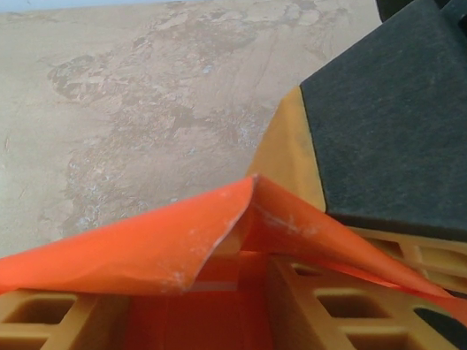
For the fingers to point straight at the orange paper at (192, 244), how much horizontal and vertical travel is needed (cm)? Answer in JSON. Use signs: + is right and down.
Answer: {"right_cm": -0.1, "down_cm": -3.2}
